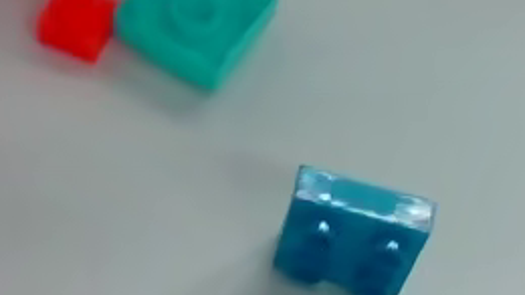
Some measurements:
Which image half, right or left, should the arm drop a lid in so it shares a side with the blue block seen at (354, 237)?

Right

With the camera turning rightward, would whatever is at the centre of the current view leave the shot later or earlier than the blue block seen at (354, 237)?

Earlier

